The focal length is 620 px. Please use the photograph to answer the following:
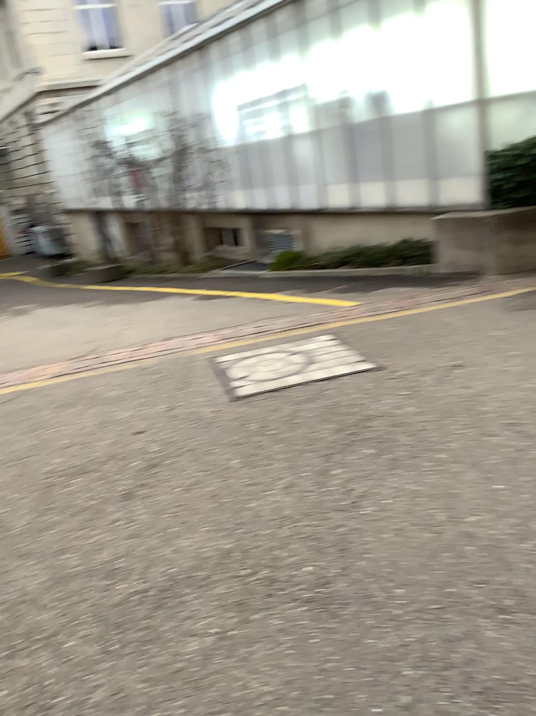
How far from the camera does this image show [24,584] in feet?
8.51

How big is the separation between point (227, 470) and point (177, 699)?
1.49 meters

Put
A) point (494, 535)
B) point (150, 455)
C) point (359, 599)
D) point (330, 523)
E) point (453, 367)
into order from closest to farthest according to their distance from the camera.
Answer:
point (359, 599)
point (494, 535)
point (330, 523)
point (150, 455)
point (453, 367)

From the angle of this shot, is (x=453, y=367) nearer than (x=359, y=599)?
No

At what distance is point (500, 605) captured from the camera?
6.90ft

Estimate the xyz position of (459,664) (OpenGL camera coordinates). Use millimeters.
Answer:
(581, -930, -1887)

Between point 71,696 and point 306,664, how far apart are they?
2.47ft

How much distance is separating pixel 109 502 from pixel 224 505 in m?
0.63

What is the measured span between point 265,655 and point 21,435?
111 inches

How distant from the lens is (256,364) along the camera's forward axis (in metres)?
4.97

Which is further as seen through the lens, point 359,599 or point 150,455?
point 150,455

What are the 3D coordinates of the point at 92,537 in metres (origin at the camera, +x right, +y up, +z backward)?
(-0.81, -0.83, -2.87)

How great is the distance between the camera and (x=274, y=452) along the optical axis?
3.46m

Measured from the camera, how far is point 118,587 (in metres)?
2.47

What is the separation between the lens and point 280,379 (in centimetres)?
456

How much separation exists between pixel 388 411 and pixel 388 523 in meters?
1.22

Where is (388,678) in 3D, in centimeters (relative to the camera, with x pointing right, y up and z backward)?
(36, -97, -187)

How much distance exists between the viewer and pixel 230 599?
2.32 m

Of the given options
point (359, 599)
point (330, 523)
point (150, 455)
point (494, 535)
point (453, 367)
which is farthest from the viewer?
point (453, 367)

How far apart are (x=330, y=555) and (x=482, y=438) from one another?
1244 mm

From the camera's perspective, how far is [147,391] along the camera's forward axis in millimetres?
4733

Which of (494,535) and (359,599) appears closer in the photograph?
(359,599)

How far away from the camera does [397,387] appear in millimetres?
4139
